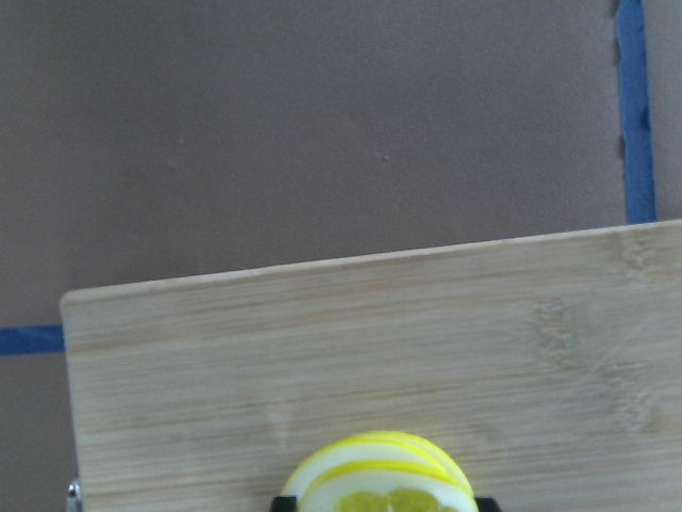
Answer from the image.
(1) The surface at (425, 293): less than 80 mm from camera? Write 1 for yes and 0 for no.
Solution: 0
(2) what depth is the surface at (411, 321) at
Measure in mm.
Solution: About 158 mm
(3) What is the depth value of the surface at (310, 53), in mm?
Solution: About 177 mm
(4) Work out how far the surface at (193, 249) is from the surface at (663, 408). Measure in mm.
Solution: About 166 mm
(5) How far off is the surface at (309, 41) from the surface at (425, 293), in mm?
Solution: About 99 mm
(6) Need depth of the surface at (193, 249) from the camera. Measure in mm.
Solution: About 178 mm
